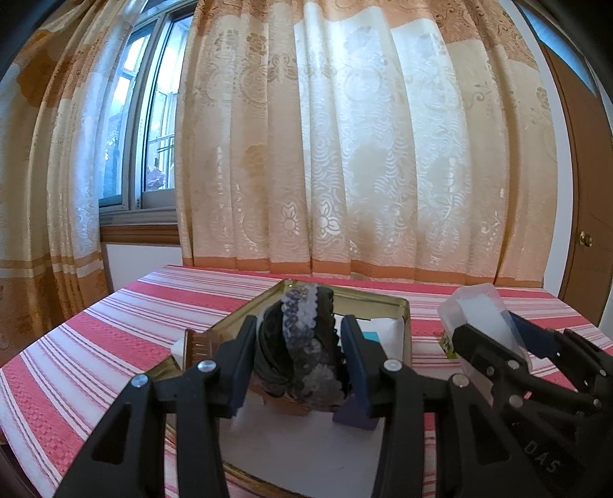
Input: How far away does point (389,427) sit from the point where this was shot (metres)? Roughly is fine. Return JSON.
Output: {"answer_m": 0.05}
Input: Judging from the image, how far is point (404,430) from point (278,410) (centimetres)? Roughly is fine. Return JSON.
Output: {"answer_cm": 16}
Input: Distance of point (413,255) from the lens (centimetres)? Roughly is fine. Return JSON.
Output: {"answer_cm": 49}
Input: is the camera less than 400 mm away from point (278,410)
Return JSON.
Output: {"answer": true}
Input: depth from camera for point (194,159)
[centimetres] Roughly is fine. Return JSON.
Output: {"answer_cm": 48}
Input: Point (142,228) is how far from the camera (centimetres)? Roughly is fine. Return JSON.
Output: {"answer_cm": 63}
